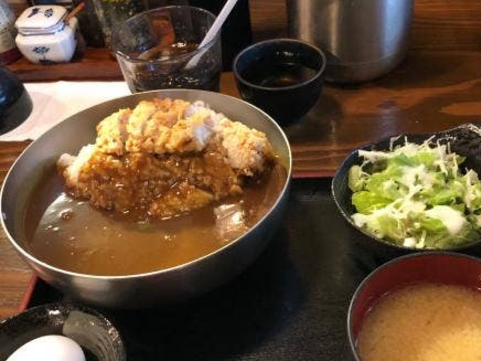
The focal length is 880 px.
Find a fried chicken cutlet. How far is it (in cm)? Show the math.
Pixel: (165, 158)
Edge pixels: (59, 172), (270, 146)
Size in pixels = √((270 − 59)² + (172 − 146)²) = 213 px
True size ≈ 14.2 cm
Depth = focal length × true size ÷ size in pixels = 880 × 14.2 ÷ 213 = 58.7 cm
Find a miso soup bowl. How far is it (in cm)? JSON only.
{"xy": [474, 280], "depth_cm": 51.3}
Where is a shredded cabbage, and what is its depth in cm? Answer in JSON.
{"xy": [422, 197], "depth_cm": 58.0}
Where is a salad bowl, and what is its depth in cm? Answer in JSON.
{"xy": [472, 157], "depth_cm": 60.4}
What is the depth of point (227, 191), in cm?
59.1
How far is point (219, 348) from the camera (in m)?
0.530
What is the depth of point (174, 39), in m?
0.746
